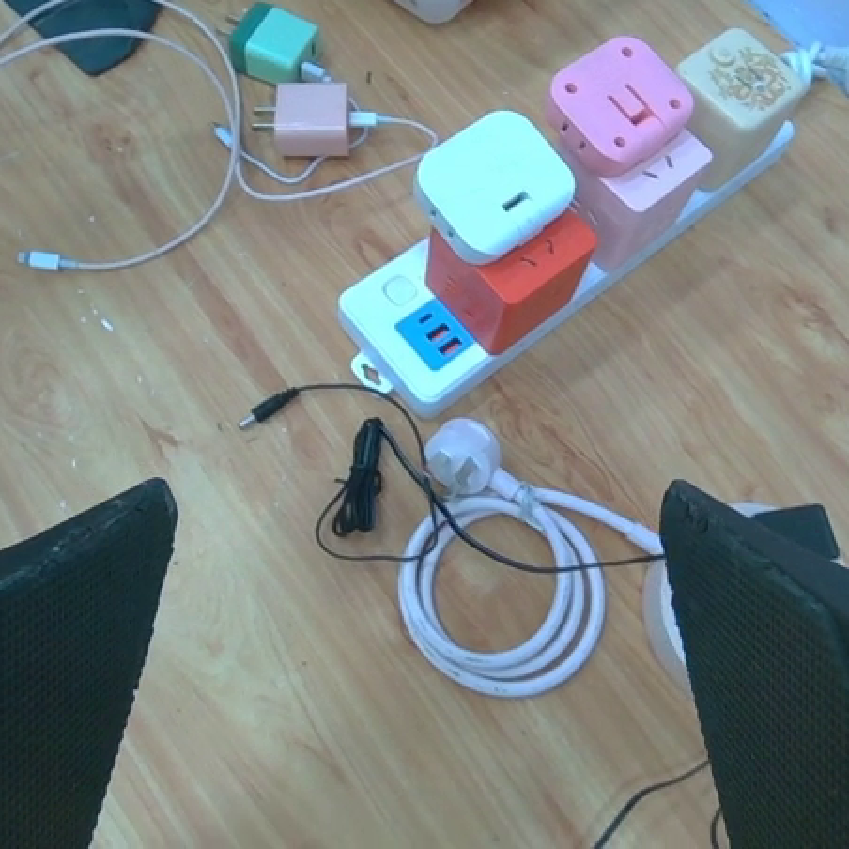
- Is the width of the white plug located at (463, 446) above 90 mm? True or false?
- false
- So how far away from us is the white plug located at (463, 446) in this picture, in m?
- 0.401 m
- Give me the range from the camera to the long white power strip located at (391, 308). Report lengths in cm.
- 42.8 cm
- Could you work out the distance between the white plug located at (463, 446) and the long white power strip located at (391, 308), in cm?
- 8.4 cm
